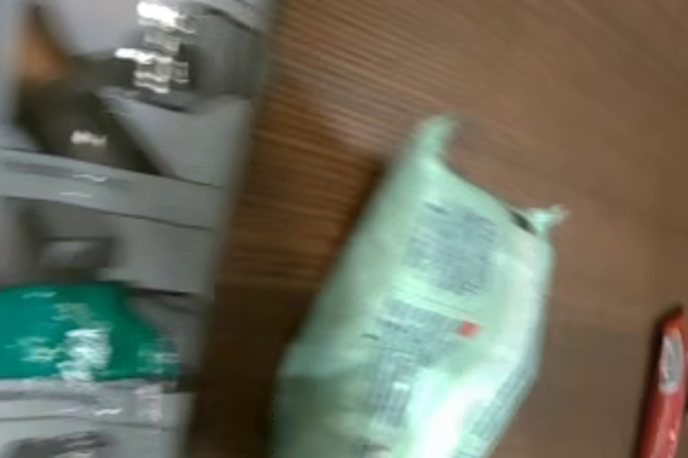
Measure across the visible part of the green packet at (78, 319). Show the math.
Physical size ≈ 2.0 cm
Edge pixels: (78, 286), (78, 379)
Size in the image = 379 − 286 = 93 px
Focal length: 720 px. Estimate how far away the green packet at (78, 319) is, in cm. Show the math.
Depth = focal length × physical size / size in the image = 720 × 2.0 / 93 = 15.5 cm
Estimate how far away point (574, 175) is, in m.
0.275
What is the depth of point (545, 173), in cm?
26.3
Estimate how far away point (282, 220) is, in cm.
19.2
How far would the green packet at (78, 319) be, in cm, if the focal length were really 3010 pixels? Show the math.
Depth = focal length × physical size / size in the image = 3010 × 2.0 / 93 = 64.7 cm
